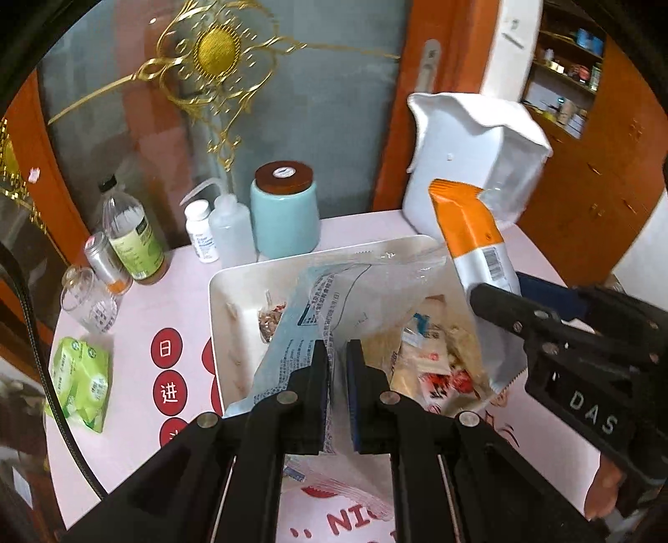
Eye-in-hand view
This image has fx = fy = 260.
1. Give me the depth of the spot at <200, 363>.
The depth is 29.6 centimetres.
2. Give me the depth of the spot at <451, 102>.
The depth is 26.9 centimetres.
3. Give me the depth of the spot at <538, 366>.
The depth is 5.9 centimetres.
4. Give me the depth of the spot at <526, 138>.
The depth is 28.2 centimetres.
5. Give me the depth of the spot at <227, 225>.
The depth is 32.0 centimetres.
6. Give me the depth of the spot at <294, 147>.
The depth is 39.7 centimetres.
